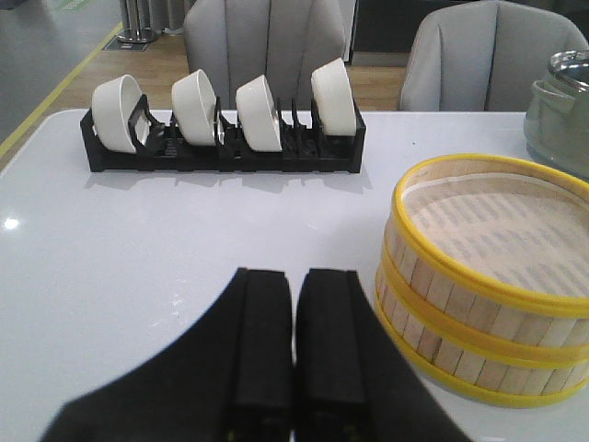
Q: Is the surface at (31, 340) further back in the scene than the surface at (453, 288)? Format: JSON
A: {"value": true}
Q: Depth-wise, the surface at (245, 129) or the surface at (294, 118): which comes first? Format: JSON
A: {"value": "surface at (245, 129)"}
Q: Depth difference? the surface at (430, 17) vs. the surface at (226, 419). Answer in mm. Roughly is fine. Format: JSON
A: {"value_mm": 985}
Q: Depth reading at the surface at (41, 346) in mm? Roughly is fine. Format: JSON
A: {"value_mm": 422}
